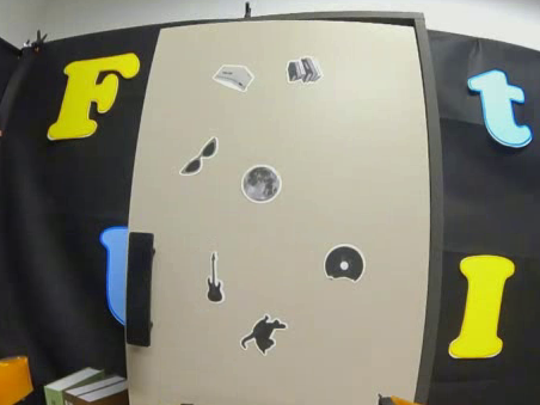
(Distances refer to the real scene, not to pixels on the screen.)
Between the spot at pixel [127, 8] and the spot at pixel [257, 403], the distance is 57.3 in.
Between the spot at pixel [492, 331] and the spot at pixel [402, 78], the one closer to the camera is the spot at pixel [402, 78].
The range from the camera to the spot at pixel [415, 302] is 14.9 in.
